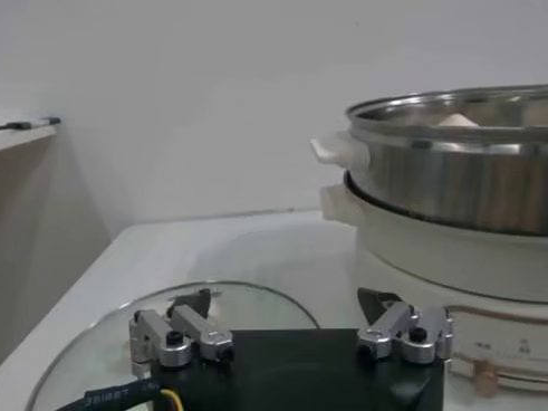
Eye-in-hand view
range to the lid at (104, 355): 15 in
farther item, point (329, 103) vs the steamer at (486, 190): Point (329, 103)
farther from lens, point (413, 21) or point (470, 199): Point (413, 21)
point (12, 305) vs point (282, 163) depth delta: 4 in
